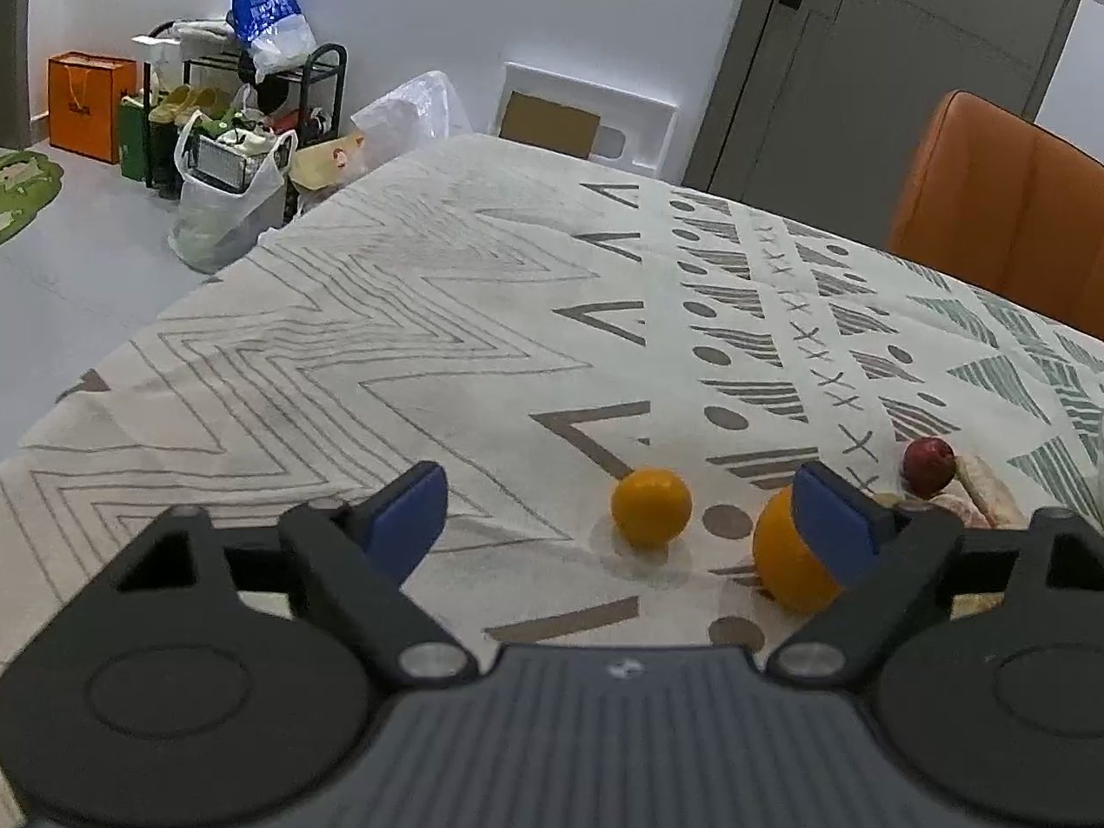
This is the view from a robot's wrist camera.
Suppose a robot must pull the red fruit @ (926,468), not push it, so it lines up with the image centre. Which side of the red fruit @ (926,468) should the gripper hold, right or left?
Options: left | right
left
From the camera's angle, does the red fruit @ (926,468) head right if it's pushed at the orange @ (651,504)?
Options: yes | no
no
